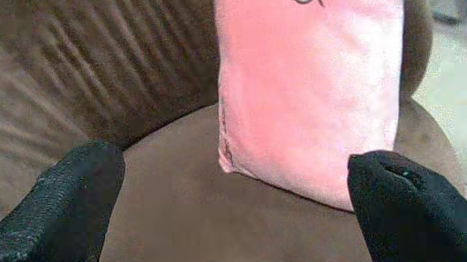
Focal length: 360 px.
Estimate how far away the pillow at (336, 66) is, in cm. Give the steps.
Actual span ≈ 20.8 cm
Opposite edges: (220, 66), (400, 66)
Span in pixels = 400 − 220 = 180 px
Depth = focal length × actual span ÷ span in pixels = 360 × 20.8 ÷ 180 = 41.6 cm
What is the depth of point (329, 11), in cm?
35.9
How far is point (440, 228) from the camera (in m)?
0.07
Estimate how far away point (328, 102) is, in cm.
39.7
